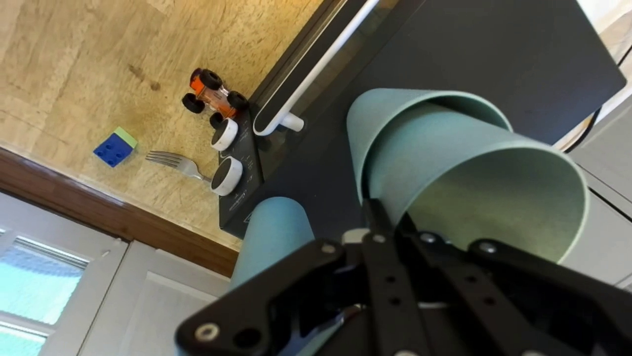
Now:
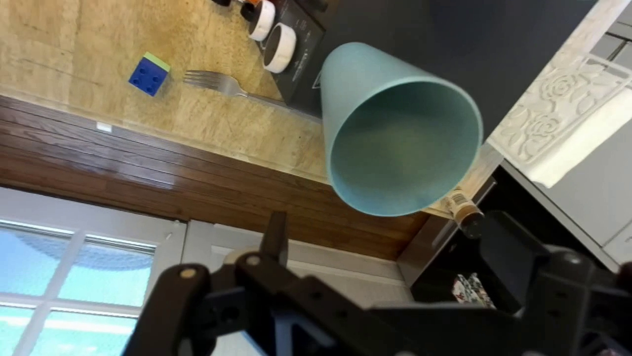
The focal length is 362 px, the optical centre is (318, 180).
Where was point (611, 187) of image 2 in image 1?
hidden
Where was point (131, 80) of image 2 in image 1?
[96, 151]
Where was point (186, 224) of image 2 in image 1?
[128, 244]
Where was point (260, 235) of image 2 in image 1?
[202, 269]
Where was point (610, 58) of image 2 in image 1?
hidden
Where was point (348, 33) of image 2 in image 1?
[281, 190]
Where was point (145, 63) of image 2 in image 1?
[114, 139]
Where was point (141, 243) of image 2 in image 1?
[74, 256]
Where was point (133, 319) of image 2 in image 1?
[42, 337]
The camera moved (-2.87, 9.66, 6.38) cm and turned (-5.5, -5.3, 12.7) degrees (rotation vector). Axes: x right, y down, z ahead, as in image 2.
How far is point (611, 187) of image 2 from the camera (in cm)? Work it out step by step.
In image 1: hidden, so can't triangulate
Depth ≈ 130.7 cm
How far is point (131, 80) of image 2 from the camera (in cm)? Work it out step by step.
In image 1: (96, 151)
Lens distortion: small
Without the rotation = (96, 151) rotated by (5.5, 5.3, -12.7) degrees = (134, 162)
Disparity in y = 162 − 80 = 82 px
Pixels from centre = 162 − 180 = -18 px
Depth = (focal length × move down − pixels from centre × move ahead) ÷ disparity = (362 × 9.66 − (-18) × 6.38) ÷ 82 = (3496.92 − (-114.84)) ÷ 82 = 3611.76 ÷ 82 = 44.0 cm
